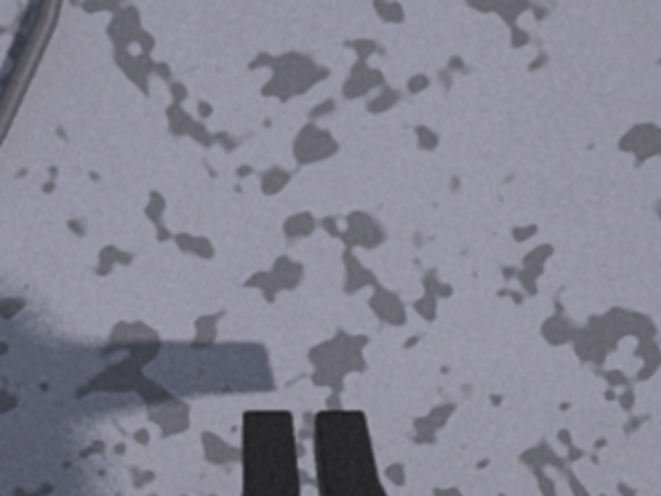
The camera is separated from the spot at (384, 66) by 11.9 cm.
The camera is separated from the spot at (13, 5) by 11.3 cm.
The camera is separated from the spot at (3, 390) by 12.1 cm.
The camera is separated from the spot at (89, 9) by 11.4 cm.
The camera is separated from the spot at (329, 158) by 12.0 cm.
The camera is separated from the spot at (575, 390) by 12.9 cm.
